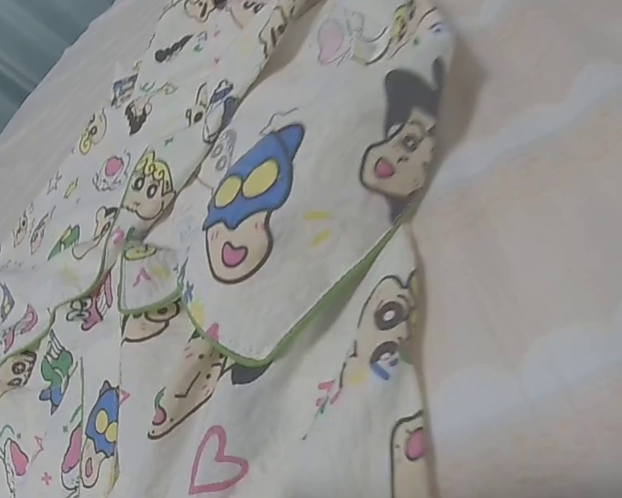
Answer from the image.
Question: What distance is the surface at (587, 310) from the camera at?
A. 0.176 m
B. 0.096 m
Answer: B

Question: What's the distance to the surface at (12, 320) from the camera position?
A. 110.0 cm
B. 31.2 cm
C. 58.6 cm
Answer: B

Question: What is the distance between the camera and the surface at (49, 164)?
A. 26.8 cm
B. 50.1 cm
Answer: B

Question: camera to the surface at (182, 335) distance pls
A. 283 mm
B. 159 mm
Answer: B

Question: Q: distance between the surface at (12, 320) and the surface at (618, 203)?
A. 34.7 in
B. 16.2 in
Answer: B

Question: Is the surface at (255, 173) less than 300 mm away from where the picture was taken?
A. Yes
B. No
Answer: A

